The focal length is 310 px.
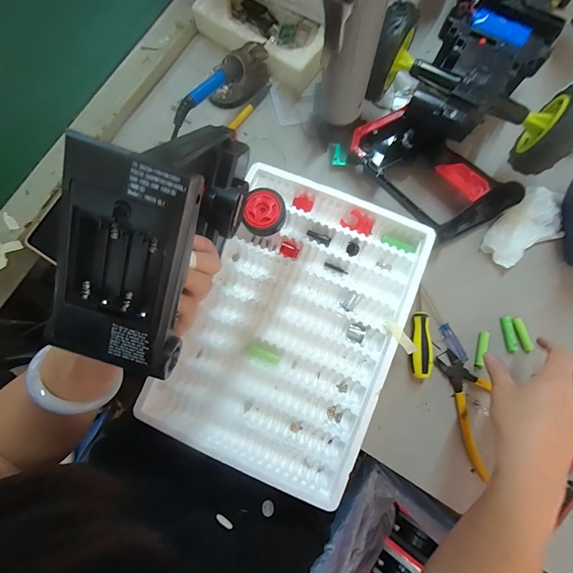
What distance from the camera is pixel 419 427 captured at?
0.379m

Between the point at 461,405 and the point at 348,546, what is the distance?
38.7 centimetres

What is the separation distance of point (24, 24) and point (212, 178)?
0.857 m

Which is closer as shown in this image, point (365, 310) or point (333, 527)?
point (365, 310)

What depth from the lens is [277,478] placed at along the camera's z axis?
1.114 ft

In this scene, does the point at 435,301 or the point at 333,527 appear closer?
the point at 435,301

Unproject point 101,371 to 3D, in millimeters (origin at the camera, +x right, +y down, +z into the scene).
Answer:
(-150, 69, 250)

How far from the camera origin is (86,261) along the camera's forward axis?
0.176 metres

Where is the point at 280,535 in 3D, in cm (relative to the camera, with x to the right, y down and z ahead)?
(-0.7, 31.2, 38.5)

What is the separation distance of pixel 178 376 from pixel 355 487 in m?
0.395

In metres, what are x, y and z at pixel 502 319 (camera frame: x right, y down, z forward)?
(0.278, 0.042, 0.396)

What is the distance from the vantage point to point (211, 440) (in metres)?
0.352

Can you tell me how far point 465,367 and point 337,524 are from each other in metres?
0.377

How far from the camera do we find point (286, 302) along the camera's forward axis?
0.401 meters

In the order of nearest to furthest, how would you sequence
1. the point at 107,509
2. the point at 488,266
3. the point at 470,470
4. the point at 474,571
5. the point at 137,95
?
1. the point at 107,509
2. the point at 474,571
3. the point at 470,470
4. the point at 488,266
5. the point at 137,95

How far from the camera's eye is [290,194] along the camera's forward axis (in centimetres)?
41.7

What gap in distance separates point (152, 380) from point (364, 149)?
0.406 metres

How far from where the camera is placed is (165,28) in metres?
0.469

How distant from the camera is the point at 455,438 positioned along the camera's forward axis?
1.227ft

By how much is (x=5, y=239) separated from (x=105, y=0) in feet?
2.510

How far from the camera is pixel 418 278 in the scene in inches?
14.69

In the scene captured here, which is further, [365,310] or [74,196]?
[365,310]

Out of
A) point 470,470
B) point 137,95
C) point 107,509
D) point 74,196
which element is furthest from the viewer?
point 137,95
